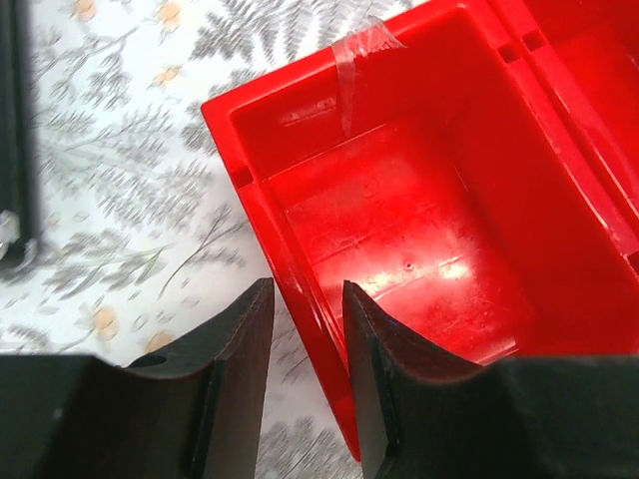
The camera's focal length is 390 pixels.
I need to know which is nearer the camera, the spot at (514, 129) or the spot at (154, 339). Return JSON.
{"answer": "spot at (514, 129)"}
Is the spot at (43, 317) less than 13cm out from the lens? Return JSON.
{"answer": false}
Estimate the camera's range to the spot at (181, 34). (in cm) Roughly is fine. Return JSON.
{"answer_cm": 24}
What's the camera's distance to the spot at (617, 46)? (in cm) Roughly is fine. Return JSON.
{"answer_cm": 21}
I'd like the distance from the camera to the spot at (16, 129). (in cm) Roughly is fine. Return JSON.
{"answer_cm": 22}
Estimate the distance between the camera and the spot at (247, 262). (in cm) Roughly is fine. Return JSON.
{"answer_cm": 22}
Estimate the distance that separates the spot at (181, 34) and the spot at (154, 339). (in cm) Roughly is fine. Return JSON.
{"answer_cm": 19}
